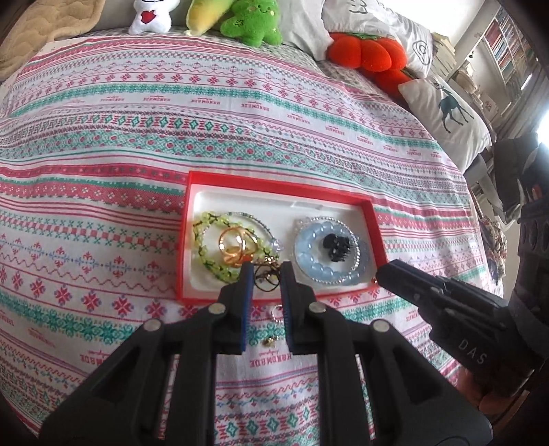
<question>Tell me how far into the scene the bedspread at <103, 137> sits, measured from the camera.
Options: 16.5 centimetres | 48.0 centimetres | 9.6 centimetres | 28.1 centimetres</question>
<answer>16.5 centimetres</answer>
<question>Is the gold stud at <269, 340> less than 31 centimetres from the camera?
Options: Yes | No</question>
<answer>Yes</answer>
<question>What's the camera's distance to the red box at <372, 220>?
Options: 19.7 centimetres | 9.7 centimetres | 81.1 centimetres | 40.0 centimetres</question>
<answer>19.7 centimetres</answer>
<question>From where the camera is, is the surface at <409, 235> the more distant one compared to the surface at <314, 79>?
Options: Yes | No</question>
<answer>No</answer>
